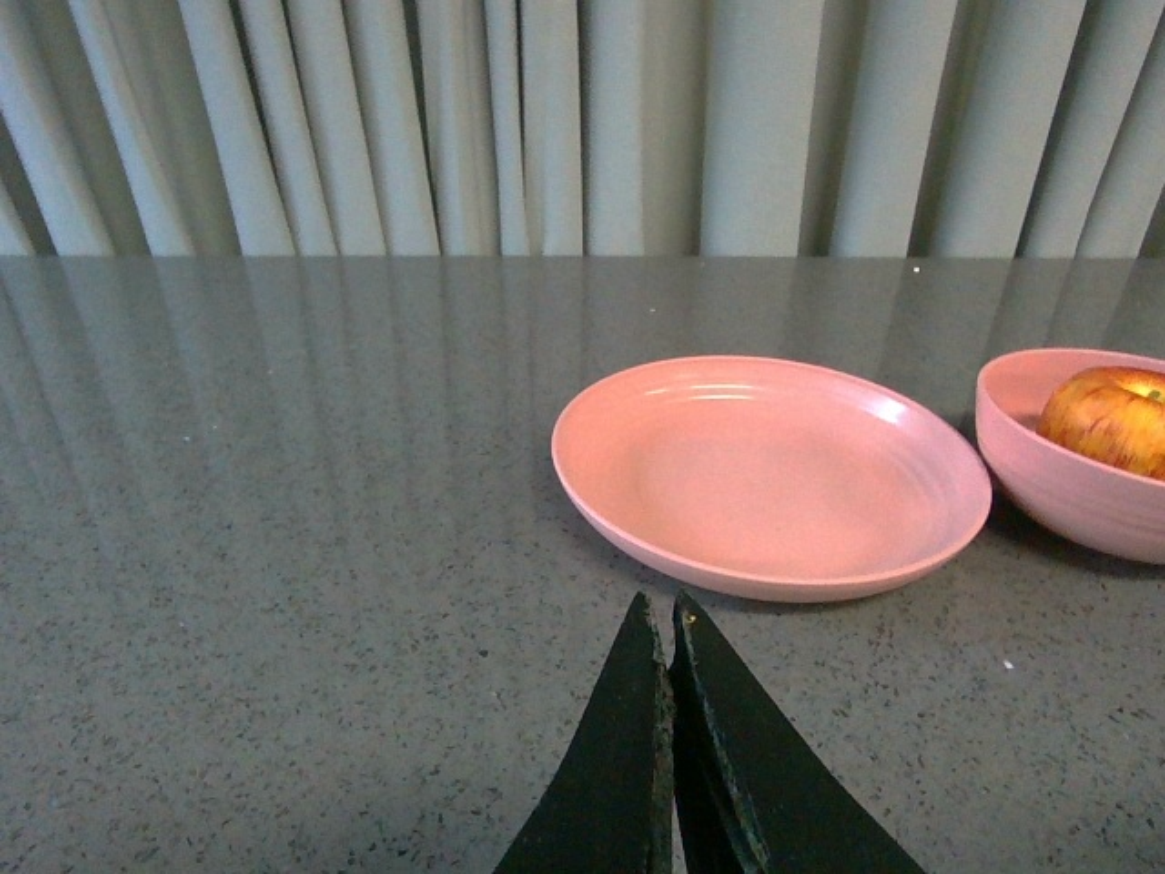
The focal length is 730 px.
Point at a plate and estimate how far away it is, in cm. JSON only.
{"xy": [772, 474], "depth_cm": 35.2}
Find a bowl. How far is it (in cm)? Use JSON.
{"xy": [1078, 492], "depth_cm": 27.2}
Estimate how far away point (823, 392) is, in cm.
40.5
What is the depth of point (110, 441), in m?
0.390
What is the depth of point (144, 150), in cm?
65.0
